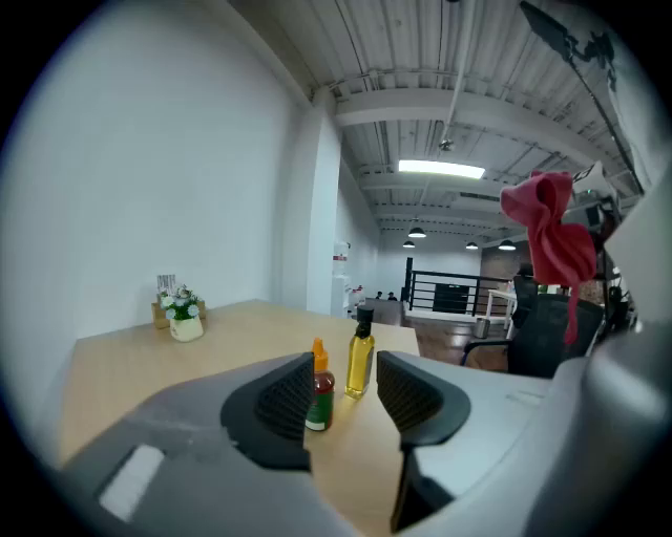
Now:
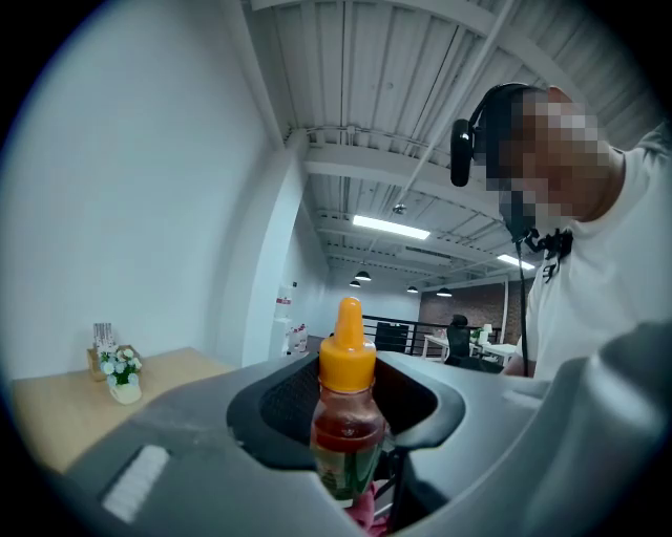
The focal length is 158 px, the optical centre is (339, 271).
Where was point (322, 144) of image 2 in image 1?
[348, 95]
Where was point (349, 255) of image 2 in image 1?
[399, 213]
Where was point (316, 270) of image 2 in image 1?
[367, 232]
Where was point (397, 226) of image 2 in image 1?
[447, 165]
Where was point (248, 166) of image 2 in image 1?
[282, 130]
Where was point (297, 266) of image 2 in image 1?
[348, 228]
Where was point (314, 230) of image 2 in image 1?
[359, 189]
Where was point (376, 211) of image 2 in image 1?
[421, 154]
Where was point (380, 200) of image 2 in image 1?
[423, 143]
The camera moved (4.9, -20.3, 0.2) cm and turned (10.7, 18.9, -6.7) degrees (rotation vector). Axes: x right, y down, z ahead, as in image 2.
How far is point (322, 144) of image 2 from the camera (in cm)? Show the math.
In image 1: (348, 95)
Lens distortion: too large to triangulate
Depth by eye ≈ 158.5 cm
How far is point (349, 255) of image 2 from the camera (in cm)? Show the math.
In image 1: (399, 213)
Lens distortion: small
With the camera's turn undone = (399, 213) rotated by (-10.7, -18.9, 6.7) degrees = (347, 251)
Disparity in y = 251 - 255 = -4 px, too small to triangulate
Depth by eye ≈ 456.7 cm
